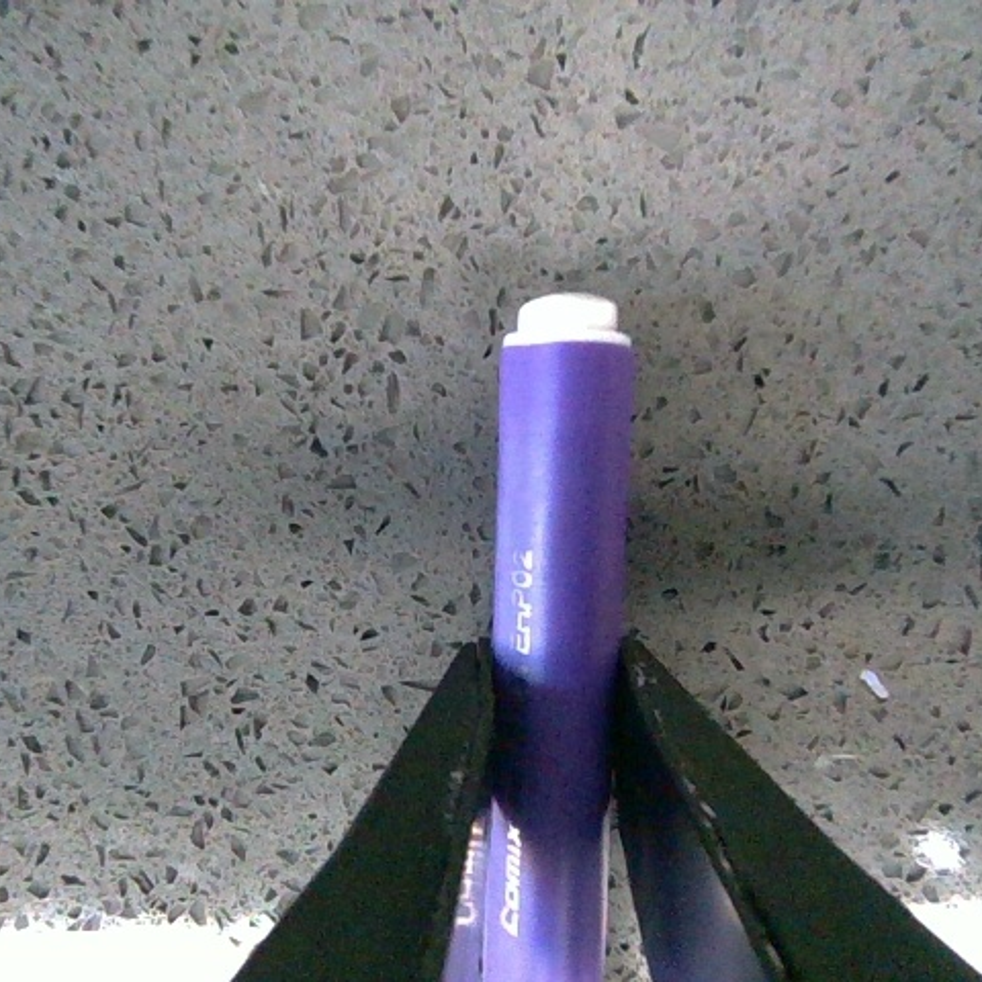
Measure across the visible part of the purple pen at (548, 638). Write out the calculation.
Physical size: about 1.4 cm
Edges: (495, 637), (619, 640)
Apparent size = sqrt((619 - 495)^2 + (640 - 637)^2) = 124 px
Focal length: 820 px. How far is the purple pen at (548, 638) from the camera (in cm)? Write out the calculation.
Depth = focal length * physical size / apparent size = 820 * 1.4 / 124 = 9.3 cm
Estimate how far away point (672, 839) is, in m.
0.077
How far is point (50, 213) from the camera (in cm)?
10.7
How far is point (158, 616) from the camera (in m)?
0.109
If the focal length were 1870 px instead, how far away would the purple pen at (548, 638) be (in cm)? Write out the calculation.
Depth = focal length * physical size / apparent size = 1870 * 1.4 / 124 = 21.1 cm
